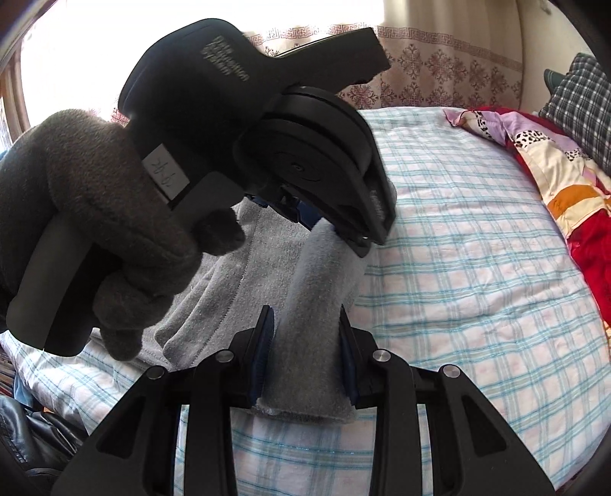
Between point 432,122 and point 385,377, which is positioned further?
point 432,122

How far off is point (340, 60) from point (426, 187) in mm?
268

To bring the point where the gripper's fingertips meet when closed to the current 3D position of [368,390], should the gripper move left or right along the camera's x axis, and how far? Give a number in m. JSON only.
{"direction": "right", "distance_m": 0.020}

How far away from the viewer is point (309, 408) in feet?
0.287

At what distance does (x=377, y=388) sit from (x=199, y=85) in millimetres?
97

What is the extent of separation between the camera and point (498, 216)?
8.74 inches

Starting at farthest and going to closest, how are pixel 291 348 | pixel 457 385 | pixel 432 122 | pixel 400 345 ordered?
pixel 432 122 > pixel 400 345 > pixel 291 348 > pixel 457 385

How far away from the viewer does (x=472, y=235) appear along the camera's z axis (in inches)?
8.43

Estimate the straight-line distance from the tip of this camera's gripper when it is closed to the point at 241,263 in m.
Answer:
0.112

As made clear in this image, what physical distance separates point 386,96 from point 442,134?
0.439 m

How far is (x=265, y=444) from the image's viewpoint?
107 mm

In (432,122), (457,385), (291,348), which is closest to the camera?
(457,385)

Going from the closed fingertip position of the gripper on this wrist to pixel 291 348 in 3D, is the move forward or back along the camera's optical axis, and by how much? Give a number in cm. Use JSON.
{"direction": "back", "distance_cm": 2.7}

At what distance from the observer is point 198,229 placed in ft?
0.261

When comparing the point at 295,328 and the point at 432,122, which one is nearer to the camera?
the point at 295,328

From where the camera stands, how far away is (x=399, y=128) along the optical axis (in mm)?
446

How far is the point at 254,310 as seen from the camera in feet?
0.614

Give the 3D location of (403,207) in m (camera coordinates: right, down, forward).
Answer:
(0.123, -0.055, 0.266)

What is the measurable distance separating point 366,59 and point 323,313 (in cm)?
12.2

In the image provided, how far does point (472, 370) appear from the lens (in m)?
0.121

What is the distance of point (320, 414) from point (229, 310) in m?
0.122

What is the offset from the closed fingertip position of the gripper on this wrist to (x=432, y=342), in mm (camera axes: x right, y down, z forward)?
(99, 33, 23)

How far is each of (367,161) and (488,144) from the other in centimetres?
51.1

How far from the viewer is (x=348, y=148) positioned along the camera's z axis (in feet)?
0.204

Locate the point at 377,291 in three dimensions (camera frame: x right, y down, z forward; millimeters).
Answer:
(66, 34, 197)

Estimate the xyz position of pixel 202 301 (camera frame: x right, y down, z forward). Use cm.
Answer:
(-8.3, 4.0, 17.8)

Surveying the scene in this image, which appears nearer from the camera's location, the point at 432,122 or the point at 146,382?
the point at 146,382
